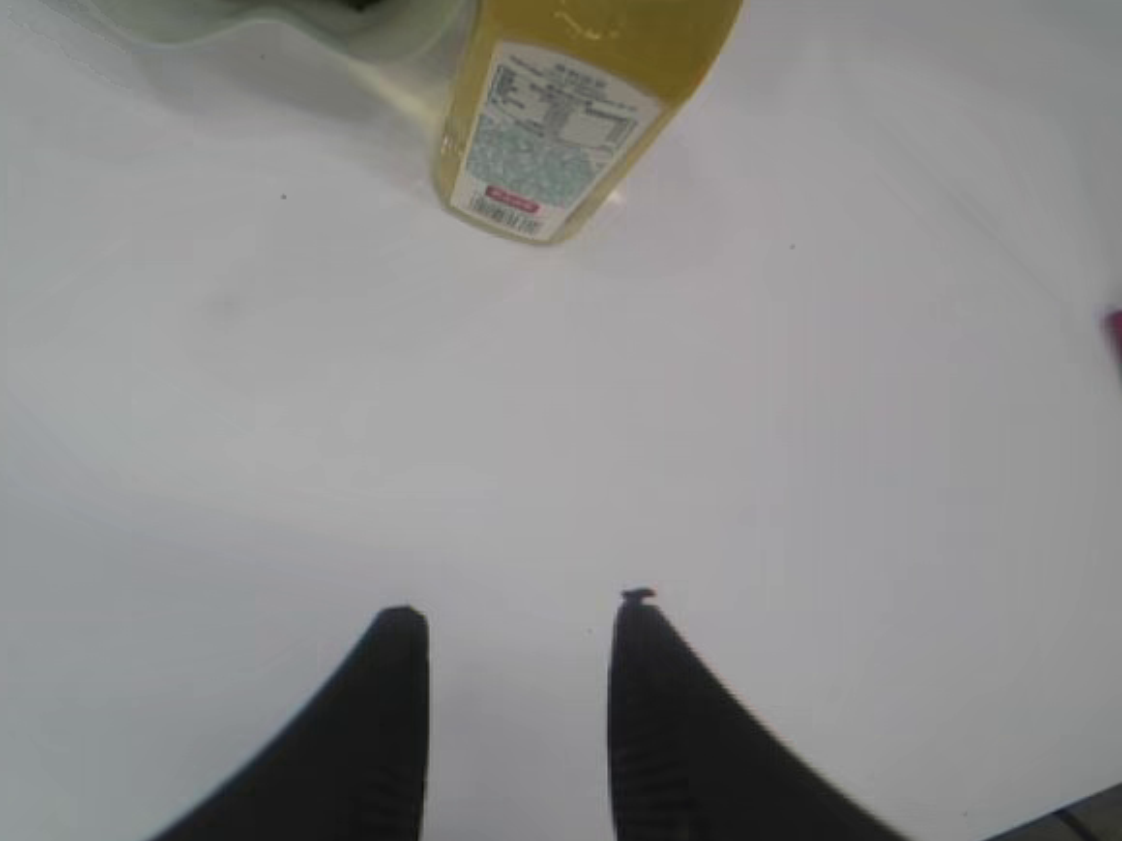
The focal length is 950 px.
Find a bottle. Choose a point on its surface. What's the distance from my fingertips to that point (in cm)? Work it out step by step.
Where the fingertips would meet: pixel (521, 676), depth ≈ 12.0 cm
Bottle: pixel (573, 78), depth ≈ 22.7 cm
Ahead = object depth − fingertip depth = 22.7 − 12.0 = 10.7 cm
Right of the fingertips ≈ 1.4 cm
Down from the fingertips ≈ -11.4 cm
Distance = √(ahead² + right² + down²) = √(10.7² + 1.4² + (-11.4)²) = 15.7 cm
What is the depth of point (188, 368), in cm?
31.7
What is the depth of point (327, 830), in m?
0.07
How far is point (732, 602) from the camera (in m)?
0.35
